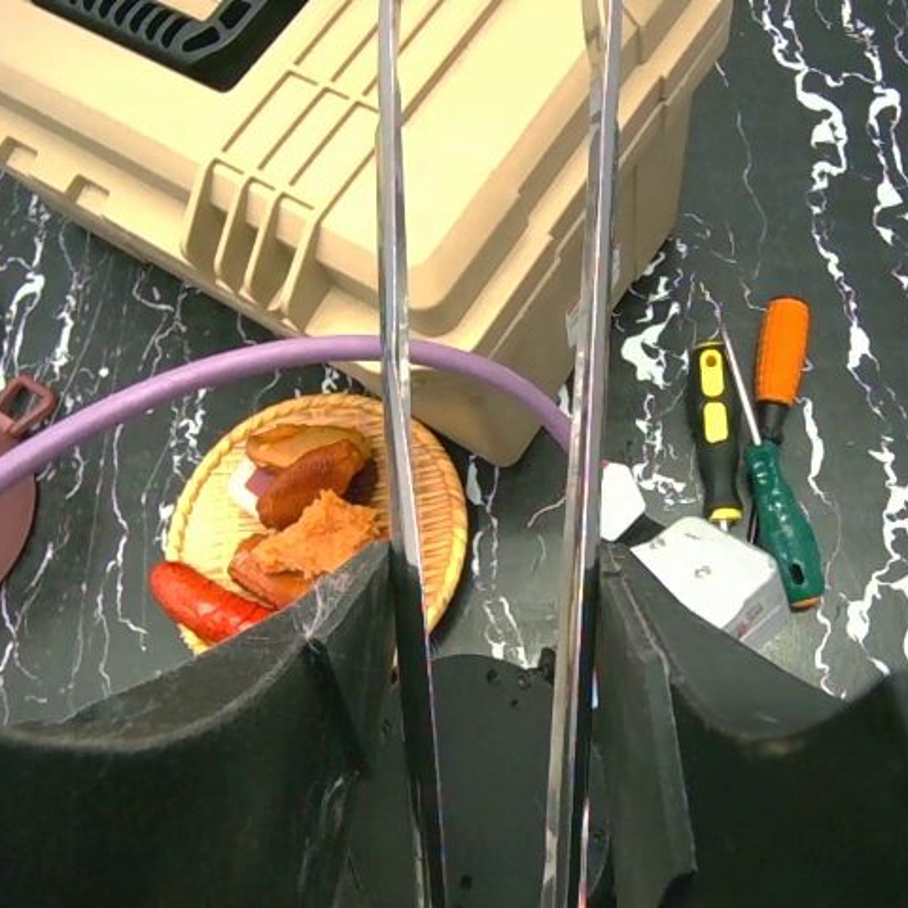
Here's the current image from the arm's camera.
**If each half of the frame held a separate inventory, which half's inventory, left or right, would contain the woven plate @ <212, 524>?**
left

**If you stood in front of the camera looking at it, would the woven plate @ <212, 524> be on your right?**
yes

**If this photo were mirrored side-to-side, on which side of centre would the big tan toolbox @ <201, 161> be: right or left?**
right

